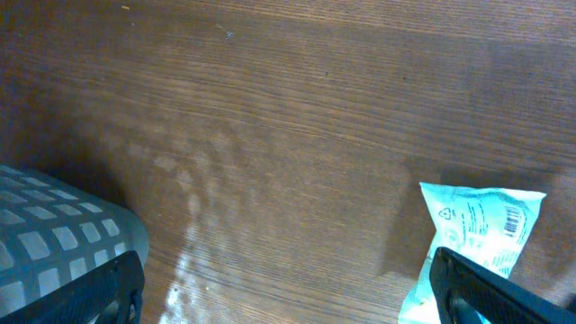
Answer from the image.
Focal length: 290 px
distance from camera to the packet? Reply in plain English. Along the camera's viewing axis, the packet is 208 millimetres out.
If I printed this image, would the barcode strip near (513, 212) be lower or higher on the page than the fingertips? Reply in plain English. In the image, the barcode strip near (513, 212) appears higher than the fingertips.
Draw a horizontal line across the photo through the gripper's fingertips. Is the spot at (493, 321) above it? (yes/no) No.
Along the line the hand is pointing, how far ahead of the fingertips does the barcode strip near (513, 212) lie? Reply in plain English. Counting only the direction the gripper points, the barcode strip near (513, 212) is ahead of the jaw tips by 102 millimetres.
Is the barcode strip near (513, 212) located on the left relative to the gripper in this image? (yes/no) no
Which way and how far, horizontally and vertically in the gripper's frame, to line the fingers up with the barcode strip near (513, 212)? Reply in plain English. The sideways and vertical offset from the gripper's axis to the barcode strip near (513, 212) is 163 millimetres to the right and 53 millimetres down.
